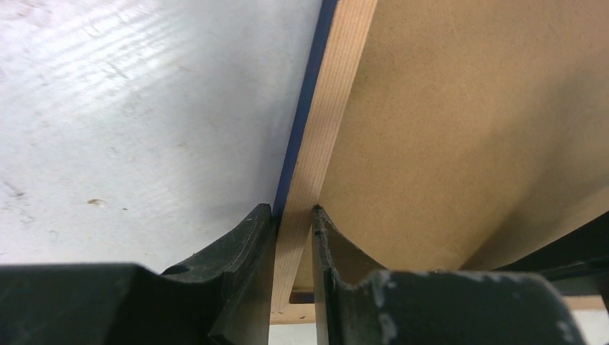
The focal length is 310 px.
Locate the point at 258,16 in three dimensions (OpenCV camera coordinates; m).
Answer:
(-0.017, -0.062, 0.119)

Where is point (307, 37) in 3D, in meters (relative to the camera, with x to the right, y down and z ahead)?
(0.002, -0.057, 0.127)

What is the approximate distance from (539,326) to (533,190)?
197 mm

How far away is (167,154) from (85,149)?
0.101 ft

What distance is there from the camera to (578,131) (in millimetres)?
176

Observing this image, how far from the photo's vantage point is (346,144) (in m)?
0.146

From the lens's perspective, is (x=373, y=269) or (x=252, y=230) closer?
(x=373, y=269)

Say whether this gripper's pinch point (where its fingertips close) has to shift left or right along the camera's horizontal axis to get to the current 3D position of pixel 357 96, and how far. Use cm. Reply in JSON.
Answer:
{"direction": "right", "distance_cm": 2.9}

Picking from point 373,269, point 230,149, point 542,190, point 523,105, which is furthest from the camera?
point 542,190

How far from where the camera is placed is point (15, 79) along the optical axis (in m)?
0.107

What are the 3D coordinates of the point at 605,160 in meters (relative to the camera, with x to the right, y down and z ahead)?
(0.188, -0.010, 0.190)

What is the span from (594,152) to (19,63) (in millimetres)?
286

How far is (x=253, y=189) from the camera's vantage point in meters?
0.150

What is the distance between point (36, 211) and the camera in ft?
0.420

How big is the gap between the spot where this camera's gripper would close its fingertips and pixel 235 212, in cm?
2.8

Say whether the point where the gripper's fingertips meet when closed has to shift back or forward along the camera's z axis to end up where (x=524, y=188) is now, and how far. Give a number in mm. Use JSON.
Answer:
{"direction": "forward", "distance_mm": 37}

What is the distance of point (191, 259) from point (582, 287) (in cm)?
19.6

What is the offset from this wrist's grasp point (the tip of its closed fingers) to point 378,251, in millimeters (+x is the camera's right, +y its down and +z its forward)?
(49, 26, 31)

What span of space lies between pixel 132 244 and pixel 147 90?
0.240ft

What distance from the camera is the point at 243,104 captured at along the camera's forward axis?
132mm

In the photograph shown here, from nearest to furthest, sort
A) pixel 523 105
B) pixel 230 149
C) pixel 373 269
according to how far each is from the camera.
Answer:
pixel 373 269, pixel 230 149, pixel 523 105

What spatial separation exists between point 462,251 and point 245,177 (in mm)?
147

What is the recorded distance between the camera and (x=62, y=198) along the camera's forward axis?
0.421 ft

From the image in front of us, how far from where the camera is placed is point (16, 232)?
130mm

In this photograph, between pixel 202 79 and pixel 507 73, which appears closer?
pixel 202 79

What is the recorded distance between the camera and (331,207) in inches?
6.26

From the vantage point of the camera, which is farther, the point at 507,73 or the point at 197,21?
the point at 507,73
